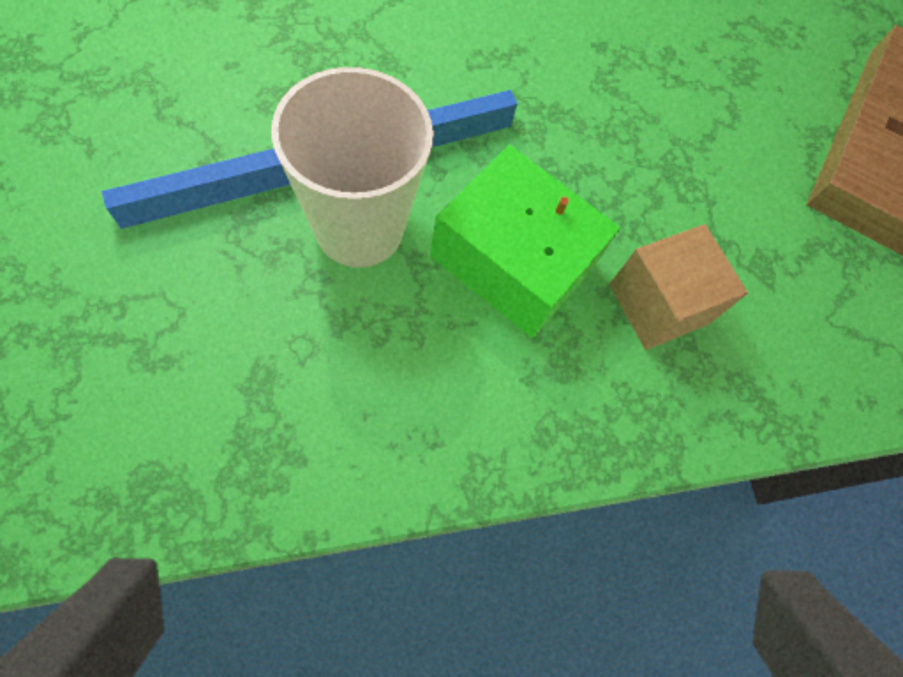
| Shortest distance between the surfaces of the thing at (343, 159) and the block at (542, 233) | 1.4 cm |
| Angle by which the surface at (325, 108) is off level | 83 deg |
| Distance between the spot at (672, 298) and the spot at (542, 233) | 7.9 cm |
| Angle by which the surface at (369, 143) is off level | 83 deg |
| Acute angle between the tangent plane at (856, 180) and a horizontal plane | 0 deg |
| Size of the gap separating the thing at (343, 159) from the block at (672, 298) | 12.5 cm |
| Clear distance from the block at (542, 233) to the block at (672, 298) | 1.4 cm |
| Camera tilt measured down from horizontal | 68 deg |
